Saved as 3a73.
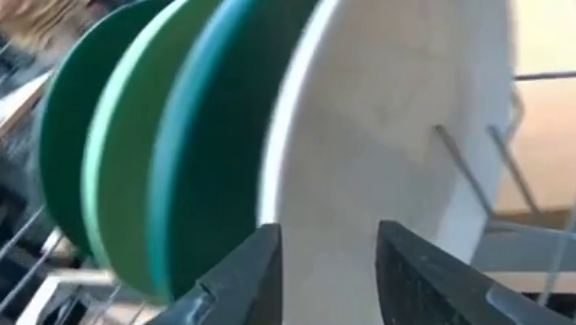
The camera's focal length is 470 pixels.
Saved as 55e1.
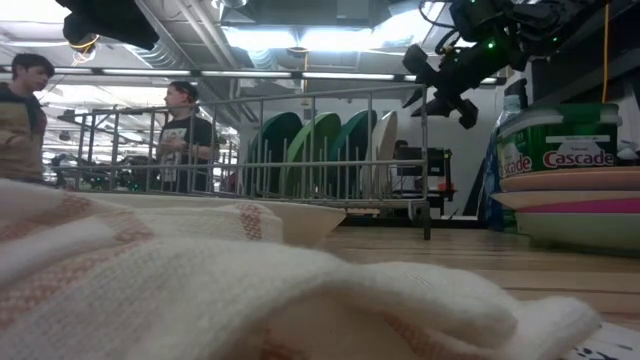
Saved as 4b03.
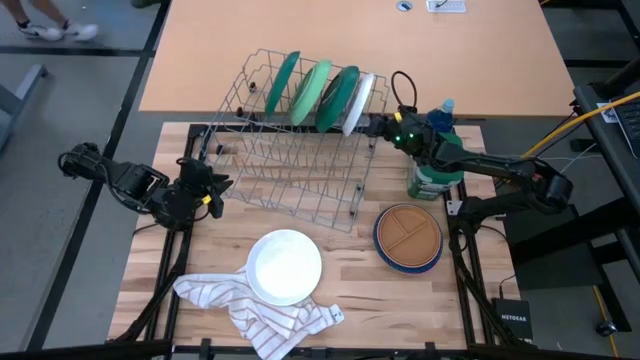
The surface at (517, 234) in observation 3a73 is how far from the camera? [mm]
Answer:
329
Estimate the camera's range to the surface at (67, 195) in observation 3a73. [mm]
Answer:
340
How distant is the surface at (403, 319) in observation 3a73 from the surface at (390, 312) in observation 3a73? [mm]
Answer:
8
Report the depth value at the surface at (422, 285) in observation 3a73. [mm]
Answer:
80
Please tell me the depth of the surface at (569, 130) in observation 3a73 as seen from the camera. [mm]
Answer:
368
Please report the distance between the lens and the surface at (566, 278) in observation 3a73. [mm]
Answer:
291
